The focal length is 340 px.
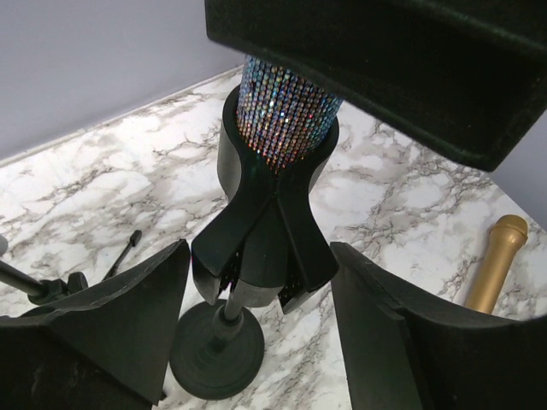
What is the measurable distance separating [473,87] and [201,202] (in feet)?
1.43

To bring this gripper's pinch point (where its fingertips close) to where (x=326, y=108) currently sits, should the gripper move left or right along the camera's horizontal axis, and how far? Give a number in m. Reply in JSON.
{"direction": "right", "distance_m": 0.024}

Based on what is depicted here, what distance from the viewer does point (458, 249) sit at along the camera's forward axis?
0.52 metres

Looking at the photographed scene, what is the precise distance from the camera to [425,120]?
0.240 feet

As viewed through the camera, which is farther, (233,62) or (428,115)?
(233,62)

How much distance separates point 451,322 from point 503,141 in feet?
0.13

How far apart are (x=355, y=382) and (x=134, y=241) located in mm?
374

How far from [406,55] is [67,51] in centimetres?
46.6

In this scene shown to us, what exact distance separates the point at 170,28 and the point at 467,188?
53.7cm

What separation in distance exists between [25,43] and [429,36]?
460 millimetres

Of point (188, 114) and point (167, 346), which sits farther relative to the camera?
point (188, 114)

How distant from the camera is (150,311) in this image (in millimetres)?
101

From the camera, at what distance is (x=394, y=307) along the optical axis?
7.9 cm

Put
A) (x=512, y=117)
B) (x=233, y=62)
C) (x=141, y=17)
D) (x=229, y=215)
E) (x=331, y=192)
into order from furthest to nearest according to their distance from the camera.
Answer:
(x=233, y=62) > (x=331, y=192) > (x=141, y=17) > (x=229, y=215) > (x=512, y=117)

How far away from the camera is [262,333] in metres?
0.40

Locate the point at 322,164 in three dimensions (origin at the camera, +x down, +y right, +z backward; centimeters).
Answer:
(-1.8, 1.9, -13.4)

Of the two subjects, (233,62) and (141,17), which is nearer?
(141,17)

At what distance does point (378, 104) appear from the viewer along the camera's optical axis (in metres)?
0.08

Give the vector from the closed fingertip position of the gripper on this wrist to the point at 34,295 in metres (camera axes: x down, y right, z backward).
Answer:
(0.045, -0.170, -0.093)

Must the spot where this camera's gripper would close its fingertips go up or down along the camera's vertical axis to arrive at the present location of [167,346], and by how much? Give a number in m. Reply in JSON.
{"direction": "down", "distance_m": 0.030}

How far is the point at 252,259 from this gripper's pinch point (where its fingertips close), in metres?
0.04

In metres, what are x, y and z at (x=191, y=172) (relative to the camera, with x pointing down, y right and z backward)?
(-0.055, -0.125, -0.495)

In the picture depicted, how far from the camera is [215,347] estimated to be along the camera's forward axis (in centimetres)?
38.1

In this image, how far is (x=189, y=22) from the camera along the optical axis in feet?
1.58

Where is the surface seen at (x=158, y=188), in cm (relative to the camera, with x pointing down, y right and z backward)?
(-2.9, -16.6, -47.4)

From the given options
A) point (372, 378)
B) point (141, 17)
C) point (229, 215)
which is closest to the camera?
point (372, 378)

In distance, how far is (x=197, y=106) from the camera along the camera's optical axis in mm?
552
